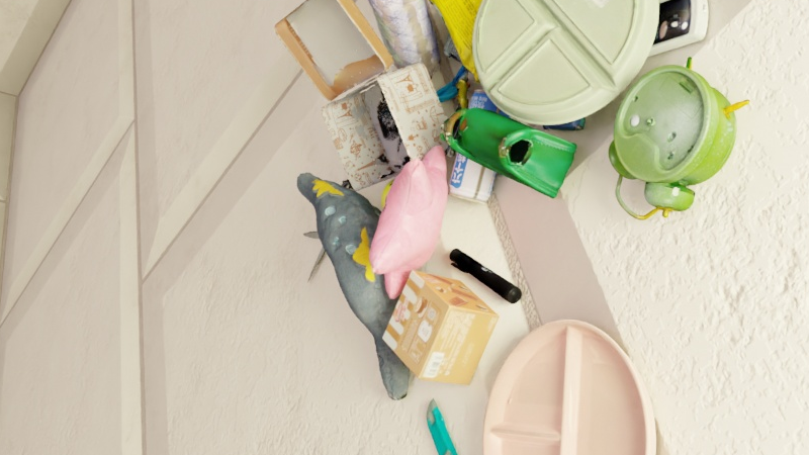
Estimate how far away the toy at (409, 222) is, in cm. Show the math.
Edge pixels: (441, 146), (390, 298)
Actual span parallel to the image plane ≈ 19.2 cm
Span in the image = sqrt((441 - 390)^2 + (298 - 146)^2) = 160 px
Focal length ≈ 930 px
Distance from the camera = focal length * actual span / span in the image = 930 * 19.2 / 160 = 111.6 cm
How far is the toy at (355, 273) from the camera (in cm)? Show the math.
Edge pixels: (347, 187), (389, 396)
Actual span parallel to the image plane ≈ 27.9 cm
Span in the image = sqrt((389 - 347)^2 + (396 - 187)^2) = 213 px
Distance from the camera = focal length * actual span / span in the image = 930 * 27.9 / 213 = 121.8 cm
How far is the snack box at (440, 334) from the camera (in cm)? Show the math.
Edge pixels: (460, 281), (418, 378)
Actual span parallel to the image plane ≈ 12.3 cm
Span in the image = sqrt((460 - 418)^2 + (378 - 281)^2) = 106 px
Distance from the camera = focal length * actual span / span in the image = 930 * 12.3 / 106 = 107.9 cm
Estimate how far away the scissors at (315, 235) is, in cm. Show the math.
Edge pixels: (327, 181), (308, 281)
Actual span parallel to the image plane ≈ 15.4 cm
Span in the image = sqrt((327 - 308)^2 + (281 - 181)^2) = 102 px
Distance from the camera = focal length * actual span / span in the image = 930 * 15.4 / 102 = 140.4 cm
